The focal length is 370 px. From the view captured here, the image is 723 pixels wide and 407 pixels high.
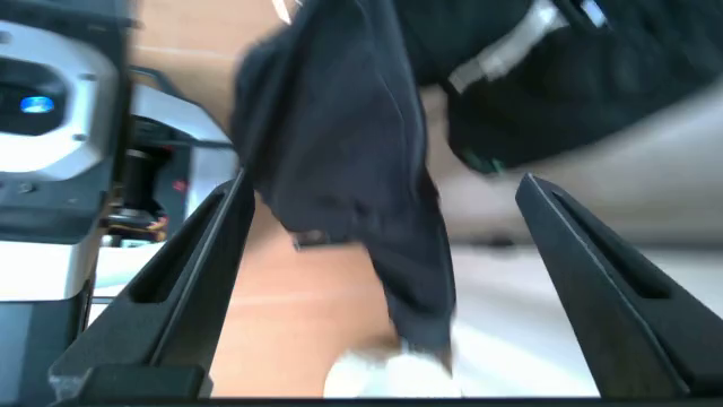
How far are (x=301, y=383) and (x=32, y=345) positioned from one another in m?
1.028

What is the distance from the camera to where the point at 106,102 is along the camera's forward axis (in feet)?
1.180

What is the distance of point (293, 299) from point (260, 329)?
142mm

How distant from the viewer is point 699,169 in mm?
481

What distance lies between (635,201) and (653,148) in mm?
94

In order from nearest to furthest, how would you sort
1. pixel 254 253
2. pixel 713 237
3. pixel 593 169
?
pixel 713 237 → pixel 593 169 → pixel 254 253

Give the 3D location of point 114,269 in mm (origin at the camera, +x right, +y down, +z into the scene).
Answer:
(-634, 166, 929)

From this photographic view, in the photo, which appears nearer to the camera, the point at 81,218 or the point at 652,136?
the point at 81,218

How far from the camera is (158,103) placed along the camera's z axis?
898 millimetres

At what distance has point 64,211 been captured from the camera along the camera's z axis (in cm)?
34.5

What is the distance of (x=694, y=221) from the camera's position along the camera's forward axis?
0.485 metres

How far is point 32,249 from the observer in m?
0.314

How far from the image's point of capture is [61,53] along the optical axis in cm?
34.4

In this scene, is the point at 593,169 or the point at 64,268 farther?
the point at 593,169

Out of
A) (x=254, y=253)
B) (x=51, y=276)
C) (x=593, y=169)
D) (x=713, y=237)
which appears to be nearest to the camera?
(x=51, y=276)

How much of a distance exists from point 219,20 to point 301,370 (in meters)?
1.179

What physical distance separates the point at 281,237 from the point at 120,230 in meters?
0.469

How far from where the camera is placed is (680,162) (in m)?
0.500

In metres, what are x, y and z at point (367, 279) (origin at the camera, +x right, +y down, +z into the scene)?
(0.031, 0.267, 1.302)

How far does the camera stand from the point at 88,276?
0.335 m

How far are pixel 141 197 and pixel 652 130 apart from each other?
46.97 inches

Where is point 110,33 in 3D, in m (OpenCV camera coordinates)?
(-0.267, -0.185, 0.382)

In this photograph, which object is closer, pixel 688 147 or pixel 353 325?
pixel 688 147
